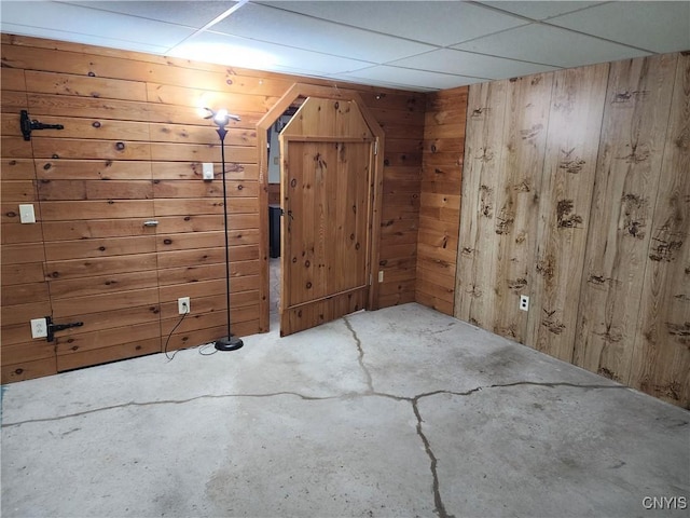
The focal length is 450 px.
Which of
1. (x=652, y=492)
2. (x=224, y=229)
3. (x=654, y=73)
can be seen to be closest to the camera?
(x=652, y=492)

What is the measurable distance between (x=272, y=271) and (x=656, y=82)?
4471mm

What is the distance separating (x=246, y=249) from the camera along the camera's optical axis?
3.62 m

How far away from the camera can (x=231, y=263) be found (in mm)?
3580

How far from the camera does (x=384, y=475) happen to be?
7.07 ft

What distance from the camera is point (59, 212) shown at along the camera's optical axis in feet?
9.43

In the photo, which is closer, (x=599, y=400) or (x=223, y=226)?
(x=599, y=400)

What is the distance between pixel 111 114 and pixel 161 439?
207 cm

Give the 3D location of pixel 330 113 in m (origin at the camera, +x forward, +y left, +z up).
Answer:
(3.76, 0.12, 1.22)

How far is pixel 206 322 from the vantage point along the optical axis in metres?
3.56

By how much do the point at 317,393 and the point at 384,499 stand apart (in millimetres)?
964

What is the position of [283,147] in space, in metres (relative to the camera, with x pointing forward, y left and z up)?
(3.47, 0.48, 0.87)

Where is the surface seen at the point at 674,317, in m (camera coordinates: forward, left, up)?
(2.80, -2.06, -0.37)

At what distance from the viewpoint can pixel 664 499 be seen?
206cm

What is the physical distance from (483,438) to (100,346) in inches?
103

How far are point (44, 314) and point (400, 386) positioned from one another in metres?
2.39

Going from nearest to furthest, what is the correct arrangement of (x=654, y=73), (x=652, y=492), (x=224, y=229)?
(x=652, y=492) < (x=654, y=73) < (x=224, y=229)

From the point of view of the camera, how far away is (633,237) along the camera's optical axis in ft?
9.69

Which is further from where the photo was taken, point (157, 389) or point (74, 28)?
point (157, 389)

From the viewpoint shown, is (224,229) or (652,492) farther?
(224,229)

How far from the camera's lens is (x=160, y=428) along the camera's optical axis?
247cm

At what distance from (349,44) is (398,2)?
2.42 ft

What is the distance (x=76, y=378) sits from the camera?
2.99m
